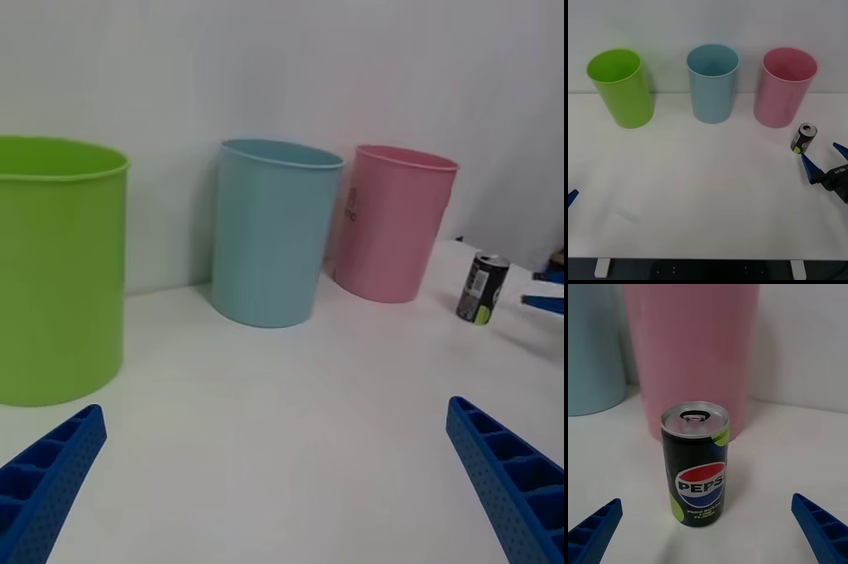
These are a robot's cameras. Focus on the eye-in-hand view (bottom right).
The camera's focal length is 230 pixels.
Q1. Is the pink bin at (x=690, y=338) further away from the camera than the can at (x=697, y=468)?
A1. yes

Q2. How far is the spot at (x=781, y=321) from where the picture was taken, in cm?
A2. 35.9 cm

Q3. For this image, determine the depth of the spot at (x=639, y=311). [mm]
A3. 236 mm

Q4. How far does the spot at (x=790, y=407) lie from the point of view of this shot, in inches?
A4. 16.5 in

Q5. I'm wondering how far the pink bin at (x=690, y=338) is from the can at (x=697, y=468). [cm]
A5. 13.9 cm

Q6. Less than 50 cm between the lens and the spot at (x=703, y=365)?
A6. yes

